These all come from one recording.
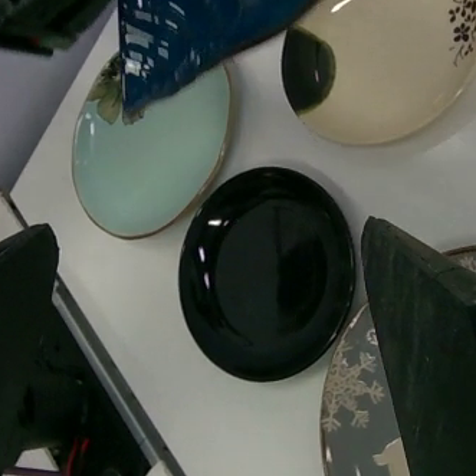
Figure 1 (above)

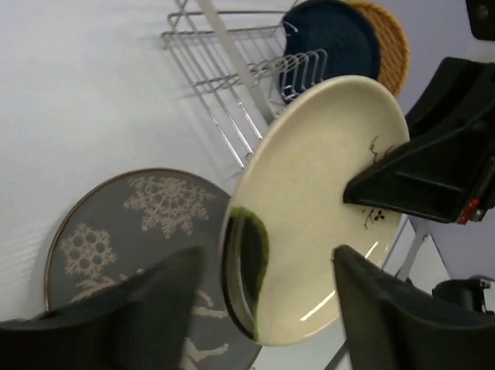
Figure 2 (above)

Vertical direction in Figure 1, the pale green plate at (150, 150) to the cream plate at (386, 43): up.
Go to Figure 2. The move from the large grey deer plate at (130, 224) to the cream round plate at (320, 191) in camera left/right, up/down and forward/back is 15.2 centimeters right, 2.3 centimeters up and 10.1 centimeters back.
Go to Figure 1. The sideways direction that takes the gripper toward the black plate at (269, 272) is right.
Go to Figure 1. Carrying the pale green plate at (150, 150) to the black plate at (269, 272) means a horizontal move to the right in the frame.
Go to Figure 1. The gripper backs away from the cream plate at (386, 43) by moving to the left.
